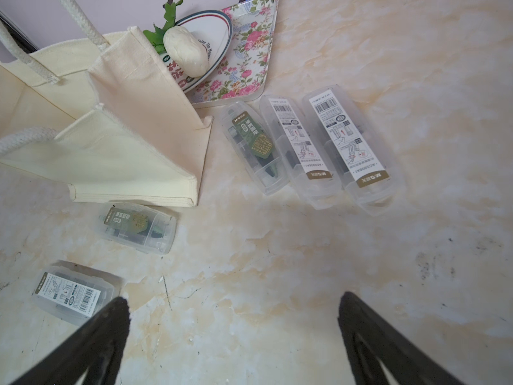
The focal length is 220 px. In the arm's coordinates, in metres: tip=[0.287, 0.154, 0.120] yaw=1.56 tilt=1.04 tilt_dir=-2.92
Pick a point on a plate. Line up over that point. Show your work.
Plate: pixel (208, 24)
Where the gripper would land: (283, 315)
Error right in the image ≈ -0.076 m
Error up in the image ≈ 0.417 m
Image right, in the arm's axes = (cos(yaw), sin(yaw)) = (cos(1.56), sin(1.56)) = (0.011, 1.000)
Image up, in the arm's axes = (-sin(yaw), cos(yaw)) = (-1.000, 0.011)
Move = error right · image right + error up · image up = -0.076 · (0.011, 1.000) + 0.417 · (-1.000, 0.011) = (-0.418, -0.071) m
Target = tip + move = (0.287, 0.154) + (-0.418, -0.071) = (-0.131, 0.083) m
Distance to move = √((-0.418)² + (-0.071)²) = 0.424 m
Already lined up (within 0.02 m)? 0.424 ≥ 0.02, so no
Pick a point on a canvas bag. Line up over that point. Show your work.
Canvas bag: pixel (69, 106)
Where the gripper would land: (283, 315)
Error right in the image ≈ -0.266 m
Error up in the image ≈ 0.248 m
Image right, in the arm's axes = (cos(yaw), sin(yaw)) = (cos(1.56), sin(1.56)) = (0.011, 1.000)
Image up, in the arm's axes = (-sin(yaw), cos(yaw)) = (-1.000, 0.011)
Move = error right · image right + error up · image up = -0.266 · (0.011, 1.000) + 0.248 · (-1.000, 0.011) = (-0.251, -0.263) m
Target = tip + move = (0.287, 0.154) + (-0.251, -0.263) = (0.036, -0.109) m
Distance to move = √((-0.251)² + (-0.263)²) = 0.364 m
Already lined up (within 0.02 m)? 0.364 ≥ 0.02, so no
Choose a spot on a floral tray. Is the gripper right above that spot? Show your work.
Floral tray: pixel (236, 82)
Where the gripper would land: (283, 315)
Error right in the image ≈ -0.033 m
Error up in the image ≈ 0.282 m
Image right, in the arm's axes = (cos(yaw), sin(yaw)) = (cos(1.56), sin(1.56)) = (0.011, 1.000)
Image up, in the arm's axes = (-sin(yaw), cos(yaw)) = (-1.000, 0.011)
Move = error right · image right + error up · image up = -0.033 · (0.011, 1.000) + 0.282 · (-1.000, 0.011) = (-0.282, -0.030) m
Target = tip + move = (0.287, 0.154) + (-0.282, -0.030) = (0.005, 0.124) m
Distance to move = √((-0.282)² + (-0.030)²) = 0.284 m
Lined up (within 0.02 m)? 0.284 ≥ 0.02, so no
